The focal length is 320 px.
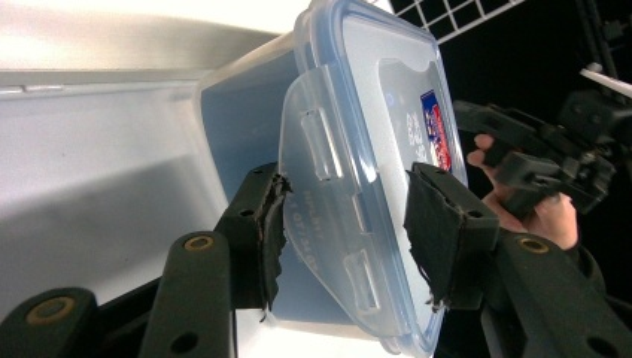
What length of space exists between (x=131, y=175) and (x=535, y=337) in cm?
11.9

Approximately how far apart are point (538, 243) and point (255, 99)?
8.4cm

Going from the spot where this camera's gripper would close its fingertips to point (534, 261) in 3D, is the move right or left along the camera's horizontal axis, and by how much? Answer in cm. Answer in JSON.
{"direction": "right", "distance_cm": 3.0}

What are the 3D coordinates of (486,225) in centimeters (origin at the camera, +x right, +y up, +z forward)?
(3.5, -0.9, 6.5)

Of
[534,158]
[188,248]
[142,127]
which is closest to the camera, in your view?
[188,248]

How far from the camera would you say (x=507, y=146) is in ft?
0.948

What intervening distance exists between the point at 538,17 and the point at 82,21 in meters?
1.174

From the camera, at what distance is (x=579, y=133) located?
26.9 cm

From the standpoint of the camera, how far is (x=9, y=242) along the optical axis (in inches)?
3.25

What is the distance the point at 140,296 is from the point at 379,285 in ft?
0.197

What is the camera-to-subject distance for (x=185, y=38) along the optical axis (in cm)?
13.3

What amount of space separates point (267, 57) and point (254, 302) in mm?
69

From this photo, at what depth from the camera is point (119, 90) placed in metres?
0.117

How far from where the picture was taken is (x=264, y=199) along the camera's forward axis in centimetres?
8.1

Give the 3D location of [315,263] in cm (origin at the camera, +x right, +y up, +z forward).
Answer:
(0.0, -2.6, 10.1)

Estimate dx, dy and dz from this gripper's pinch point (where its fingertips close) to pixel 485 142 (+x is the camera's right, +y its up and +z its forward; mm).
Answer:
(146, 41, 184)

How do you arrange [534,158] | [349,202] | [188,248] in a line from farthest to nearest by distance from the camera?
[534,158] > [349,202] > [188,248]

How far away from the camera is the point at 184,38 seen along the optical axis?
5.20 inches

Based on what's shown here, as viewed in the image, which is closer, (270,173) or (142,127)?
(270,173)

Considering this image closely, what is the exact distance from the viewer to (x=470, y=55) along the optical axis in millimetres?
1018

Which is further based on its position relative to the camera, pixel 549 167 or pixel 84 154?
pixel 549 167

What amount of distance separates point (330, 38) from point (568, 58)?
3.751 feet

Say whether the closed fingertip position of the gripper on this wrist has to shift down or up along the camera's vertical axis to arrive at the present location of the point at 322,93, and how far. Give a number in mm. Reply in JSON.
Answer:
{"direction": "up", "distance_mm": 30}

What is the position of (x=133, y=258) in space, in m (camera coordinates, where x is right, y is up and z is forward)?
(-0.060, -0.026, 0.105)

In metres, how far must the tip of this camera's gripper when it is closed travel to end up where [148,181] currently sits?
0.071

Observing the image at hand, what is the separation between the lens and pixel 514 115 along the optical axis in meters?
0.293

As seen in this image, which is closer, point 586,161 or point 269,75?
point 269,75
